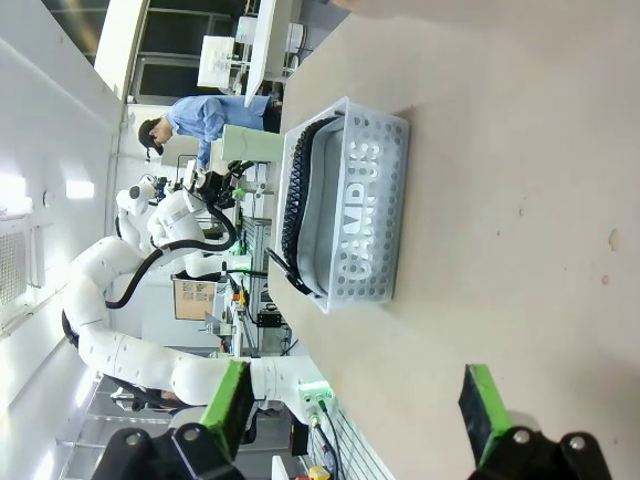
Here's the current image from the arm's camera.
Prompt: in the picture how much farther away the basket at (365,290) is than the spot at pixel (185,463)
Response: About 12.9 inches

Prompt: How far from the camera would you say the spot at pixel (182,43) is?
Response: About 162.5 inches

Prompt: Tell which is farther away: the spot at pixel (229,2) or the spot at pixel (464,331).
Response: The spot at pixel (229,2)

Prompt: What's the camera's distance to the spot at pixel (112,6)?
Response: About 143.1 inches

